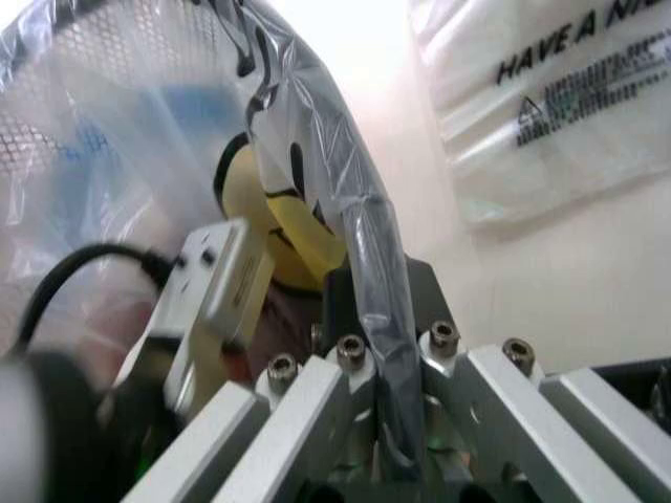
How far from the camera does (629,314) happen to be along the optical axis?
36.8 centimetres

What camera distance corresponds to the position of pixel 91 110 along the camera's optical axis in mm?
142

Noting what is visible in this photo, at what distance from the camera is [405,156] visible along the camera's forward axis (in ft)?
1.275

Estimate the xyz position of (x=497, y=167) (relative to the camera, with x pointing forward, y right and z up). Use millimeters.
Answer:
(346, 169, 67)

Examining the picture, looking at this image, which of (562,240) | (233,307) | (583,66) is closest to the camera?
(233,307)

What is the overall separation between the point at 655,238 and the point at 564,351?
131mm

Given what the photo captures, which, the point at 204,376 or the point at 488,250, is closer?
the point at 204,376

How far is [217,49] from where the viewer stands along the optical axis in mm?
118

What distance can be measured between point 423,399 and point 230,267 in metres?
0.089

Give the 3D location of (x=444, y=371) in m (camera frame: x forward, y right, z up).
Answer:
(0.084, 0.028, -0.022)

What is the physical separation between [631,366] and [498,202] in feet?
0.719

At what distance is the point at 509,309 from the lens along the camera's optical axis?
413mm

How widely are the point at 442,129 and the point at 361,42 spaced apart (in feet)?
0.366

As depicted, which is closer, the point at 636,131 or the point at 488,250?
the point at 636,131

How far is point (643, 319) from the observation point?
0.365 metres

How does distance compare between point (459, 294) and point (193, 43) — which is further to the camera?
point (459, 294)

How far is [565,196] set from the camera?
0.340 meters

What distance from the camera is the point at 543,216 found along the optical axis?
1.170 feet

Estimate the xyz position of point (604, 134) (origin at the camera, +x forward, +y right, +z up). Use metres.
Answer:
(0.311, 0.252, 0.083)

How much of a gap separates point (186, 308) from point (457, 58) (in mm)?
297

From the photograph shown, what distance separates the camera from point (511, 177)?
1.137 ft

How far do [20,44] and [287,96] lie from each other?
0.369 feet

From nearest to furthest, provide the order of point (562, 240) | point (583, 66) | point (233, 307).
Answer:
1. point (233, 307)
2. point (583, 66)
3. point (562, 240)
